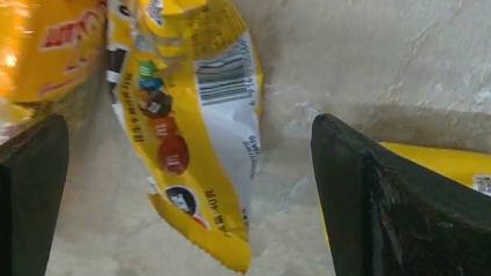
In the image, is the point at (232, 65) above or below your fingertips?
Above.
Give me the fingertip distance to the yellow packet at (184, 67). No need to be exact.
Roughly 2 cm.
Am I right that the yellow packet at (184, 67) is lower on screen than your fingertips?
No.
